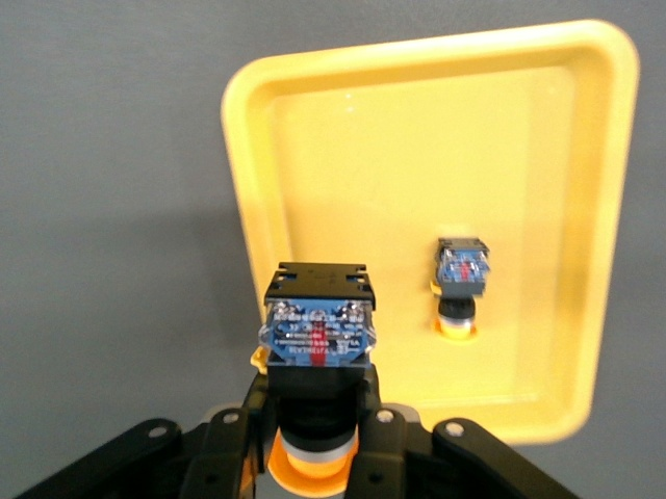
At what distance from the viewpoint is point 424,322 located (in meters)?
0.350

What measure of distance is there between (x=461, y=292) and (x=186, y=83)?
0.254 metres

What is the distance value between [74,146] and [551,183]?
0.366m

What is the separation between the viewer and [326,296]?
5.44 inches

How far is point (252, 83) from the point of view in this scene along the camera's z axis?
0.840 feet

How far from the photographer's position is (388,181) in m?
0.306

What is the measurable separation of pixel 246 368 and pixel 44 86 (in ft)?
0.916

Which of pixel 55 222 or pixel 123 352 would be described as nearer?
pixel 55 222

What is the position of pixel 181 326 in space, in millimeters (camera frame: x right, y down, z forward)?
(-140, 69, 365)

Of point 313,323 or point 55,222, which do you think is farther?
point 55,222

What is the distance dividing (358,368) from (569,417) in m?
0.305

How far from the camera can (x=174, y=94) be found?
0.293m

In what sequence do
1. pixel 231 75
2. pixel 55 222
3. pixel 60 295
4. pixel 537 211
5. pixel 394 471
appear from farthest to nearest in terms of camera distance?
pixel 60 295
pixel 55 222
pixel 537 211
pixel 231 75
pixel 394 471

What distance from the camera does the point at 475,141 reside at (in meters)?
0.293

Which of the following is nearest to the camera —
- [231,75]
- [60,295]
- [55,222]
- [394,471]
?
[394,471]

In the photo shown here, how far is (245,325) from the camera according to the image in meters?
0.362

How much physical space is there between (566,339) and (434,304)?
0.114 metres

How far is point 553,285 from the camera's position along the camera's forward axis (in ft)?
1.088

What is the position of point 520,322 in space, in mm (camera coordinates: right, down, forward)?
(159, 62, 346)

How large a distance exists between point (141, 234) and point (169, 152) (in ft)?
0.247

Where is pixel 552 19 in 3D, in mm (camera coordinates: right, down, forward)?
(144, -154, 265)

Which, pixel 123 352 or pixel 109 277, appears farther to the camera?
pixel 123 352

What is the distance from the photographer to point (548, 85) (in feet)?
0.911
